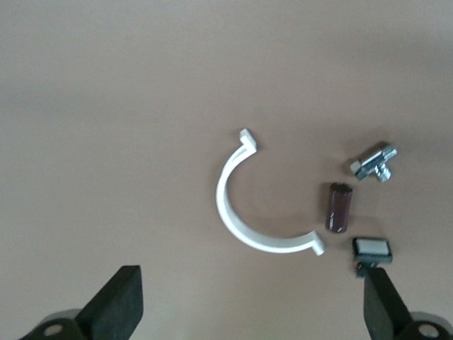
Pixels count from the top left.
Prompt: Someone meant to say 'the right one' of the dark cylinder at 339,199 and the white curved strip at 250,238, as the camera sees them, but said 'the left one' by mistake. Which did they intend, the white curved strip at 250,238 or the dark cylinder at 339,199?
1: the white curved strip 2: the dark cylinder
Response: 2

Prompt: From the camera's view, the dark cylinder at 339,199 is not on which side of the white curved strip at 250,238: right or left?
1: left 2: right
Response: 1

